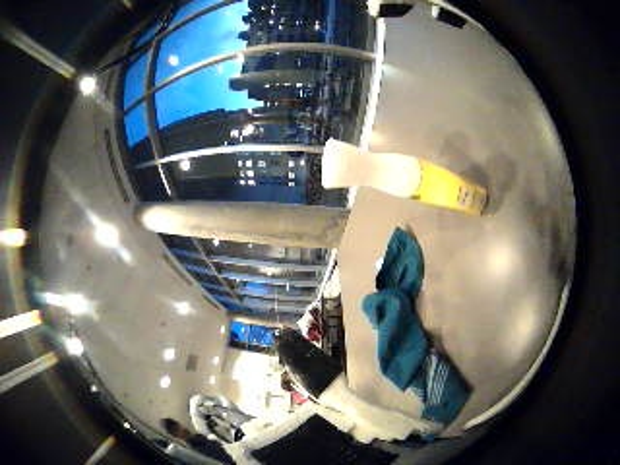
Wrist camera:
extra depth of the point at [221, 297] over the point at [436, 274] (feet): 15.5
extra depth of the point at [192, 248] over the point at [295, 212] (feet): 5.1
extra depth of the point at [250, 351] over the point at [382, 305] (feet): 14.4
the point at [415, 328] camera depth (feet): 0.7
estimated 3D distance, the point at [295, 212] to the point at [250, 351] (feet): 21.0
